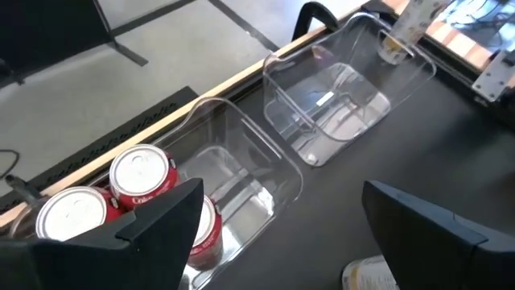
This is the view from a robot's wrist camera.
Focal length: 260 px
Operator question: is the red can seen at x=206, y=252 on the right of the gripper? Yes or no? No.
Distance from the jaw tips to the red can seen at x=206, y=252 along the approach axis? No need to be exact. 0.11m.
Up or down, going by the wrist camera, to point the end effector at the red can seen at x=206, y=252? Down.
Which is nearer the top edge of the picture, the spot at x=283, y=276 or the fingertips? The fingertips.
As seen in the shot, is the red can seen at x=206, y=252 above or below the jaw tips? Below.
